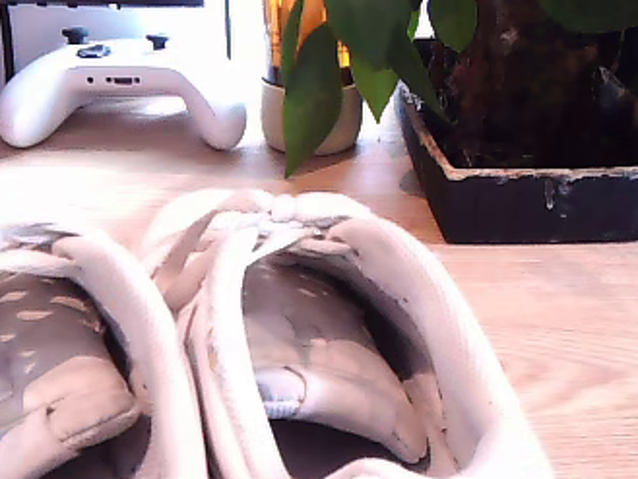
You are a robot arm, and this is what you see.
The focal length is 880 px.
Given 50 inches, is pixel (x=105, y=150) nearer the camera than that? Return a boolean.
true
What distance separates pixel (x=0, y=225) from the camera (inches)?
10.3
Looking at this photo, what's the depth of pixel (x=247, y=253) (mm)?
252
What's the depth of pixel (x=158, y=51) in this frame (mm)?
565
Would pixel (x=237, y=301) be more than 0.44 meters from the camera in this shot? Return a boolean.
false
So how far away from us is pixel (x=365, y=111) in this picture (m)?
0.604
